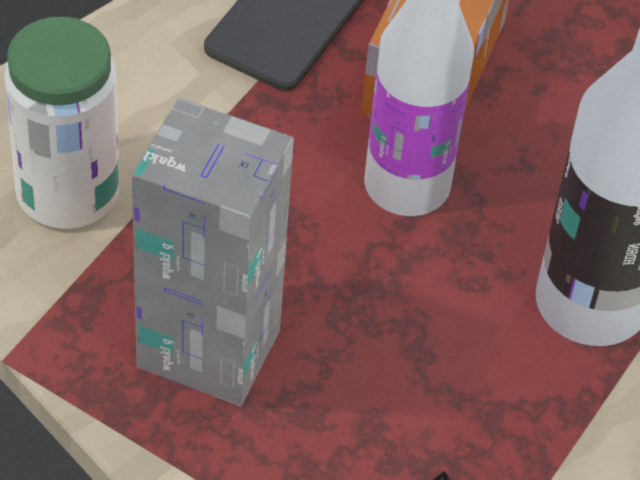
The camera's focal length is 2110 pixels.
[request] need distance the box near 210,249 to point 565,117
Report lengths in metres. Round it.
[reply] roughly 0.4 metres
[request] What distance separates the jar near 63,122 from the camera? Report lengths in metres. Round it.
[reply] roughly 1.3 metres
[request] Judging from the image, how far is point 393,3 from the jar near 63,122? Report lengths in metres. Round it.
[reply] roughly 0.3 metres
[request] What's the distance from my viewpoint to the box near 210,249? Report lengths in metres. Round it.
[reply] roughly 1.2 metres
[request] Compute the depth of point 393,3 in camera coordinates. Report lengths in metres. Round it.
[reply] roughly 1.5 metres
